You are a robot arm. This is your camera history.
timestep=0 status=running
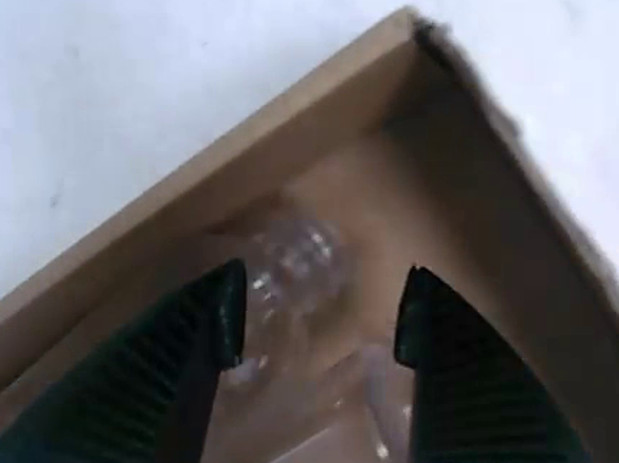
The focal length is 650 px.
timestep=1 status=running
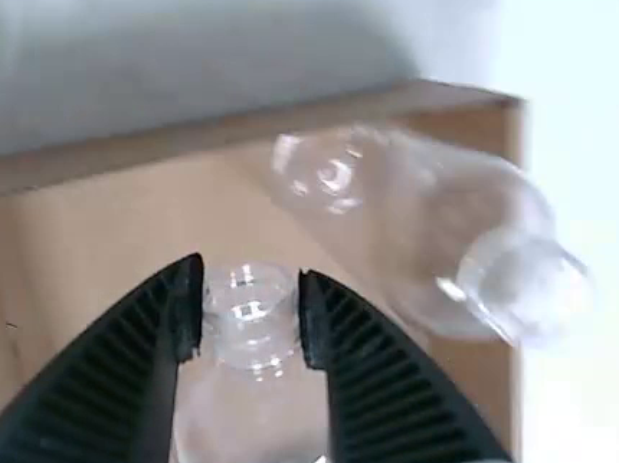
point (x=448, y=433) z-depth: 9.3 cm
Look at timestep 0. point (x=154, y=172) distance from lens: 18.1 cm
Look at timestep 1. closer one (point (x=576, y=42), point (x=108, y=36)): Point (x=108, y=36)
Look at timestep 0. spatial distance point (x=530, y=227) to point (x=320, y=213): 5.3 cm
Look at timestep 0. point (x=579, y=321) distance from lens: 16.1 cm
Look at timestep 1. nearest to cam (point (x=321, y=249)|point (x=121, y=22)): Point (x=121, y=22)
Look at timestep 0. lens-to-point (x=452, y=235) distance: 16.8 cm
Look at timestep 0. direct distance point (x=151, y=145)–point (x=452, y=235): 8.6 cm
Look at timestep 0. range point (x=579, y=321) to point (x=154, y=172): 11.7 cm
